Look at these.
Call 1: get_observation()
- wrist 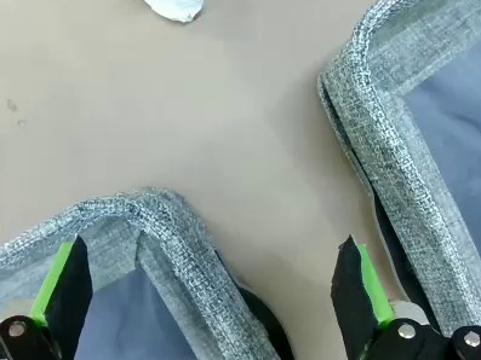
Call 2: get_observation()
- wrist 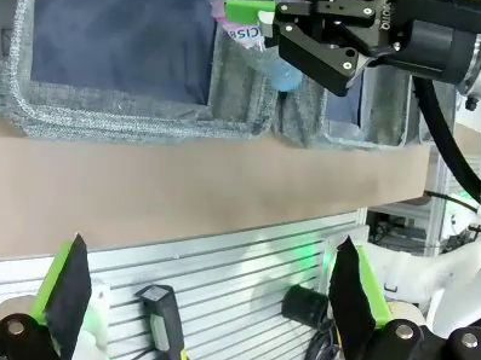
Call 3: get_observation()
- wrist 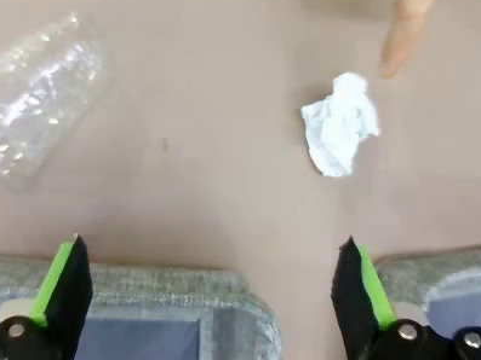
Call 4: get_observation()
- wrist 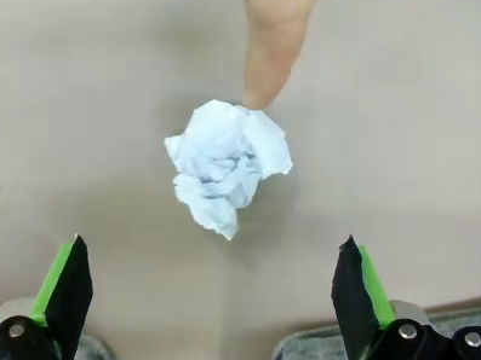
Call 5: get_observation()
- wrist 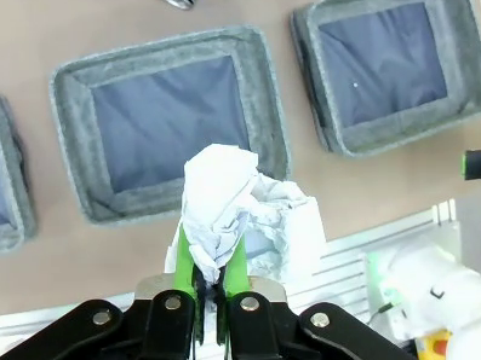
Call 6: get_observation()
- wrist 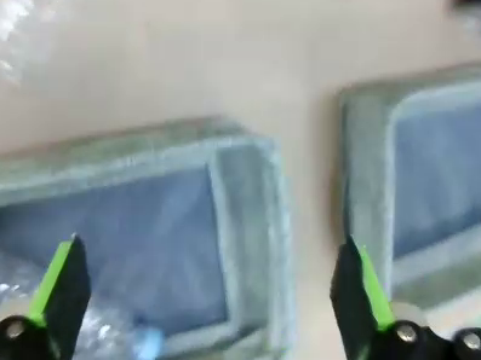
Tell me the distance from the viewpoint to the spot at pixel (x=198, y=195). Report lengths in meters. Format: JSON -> {"result_m": 0.366}
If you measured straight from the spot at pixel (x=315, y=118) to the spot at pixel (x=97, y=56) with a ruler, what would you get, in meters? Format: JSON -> {"result_m": 0.197}
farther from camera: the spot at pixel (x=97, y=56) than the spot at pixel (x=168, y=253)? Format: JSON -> {"result": false}
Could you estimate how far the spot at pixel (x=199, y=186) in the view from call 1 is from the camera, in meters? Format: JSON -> {"result_m": 0.239}
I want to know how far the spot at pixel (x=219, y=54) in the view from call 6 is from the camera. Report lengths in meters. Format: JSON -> {"result_m": 0.352}
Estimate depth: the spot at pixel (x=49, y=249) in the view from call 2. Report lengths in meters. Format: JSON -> {"result_m": 0.365}
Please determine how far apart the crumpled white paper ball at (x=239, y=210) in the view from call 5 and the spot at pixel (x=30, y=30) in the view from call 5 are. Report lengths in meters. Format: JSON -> {"result_m": 0.562}
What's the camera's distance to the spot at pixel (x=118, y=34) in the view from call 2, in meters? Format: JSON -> {"result_m": 0.372}
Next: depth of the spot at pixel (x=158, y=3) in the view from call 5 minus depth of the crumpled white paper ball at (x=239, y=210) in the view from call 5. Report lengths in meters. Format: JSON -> {"result_m": 0.444}
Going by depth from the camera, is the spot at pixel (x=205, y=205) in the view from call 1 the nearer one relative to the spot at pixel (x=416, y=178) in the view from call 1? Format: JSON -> {"result": false}
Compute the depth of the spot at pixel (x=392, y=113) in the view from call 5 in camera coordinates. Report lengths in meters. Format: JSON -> {"result_m": 0.665}
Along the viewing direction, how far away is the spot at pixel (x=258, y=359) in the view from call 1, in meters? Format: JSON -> {"result_m": 0.171}
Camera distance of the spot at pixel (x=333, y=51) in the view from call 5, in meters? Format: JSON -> {"result_m": 0.632}
